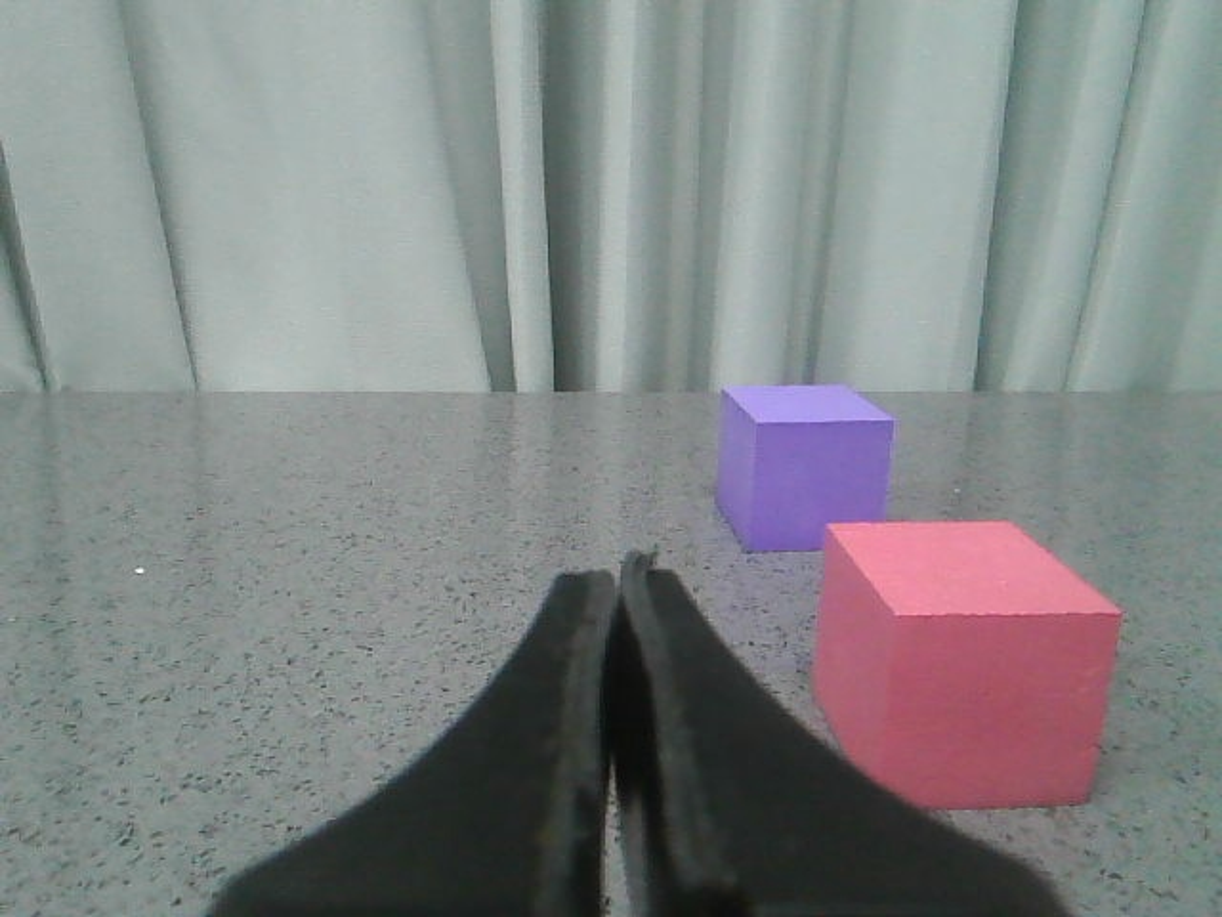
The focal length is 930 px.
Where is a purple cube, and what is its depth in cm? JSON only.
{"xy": [804, 457], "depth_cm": 39.5}
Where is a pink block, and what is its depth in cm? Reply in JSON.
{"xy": [965, 650], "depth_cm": 23.7}
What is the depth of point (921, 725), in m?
0.242
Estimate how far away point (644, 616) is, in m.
0.105
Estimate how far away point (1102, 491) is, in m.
0.486
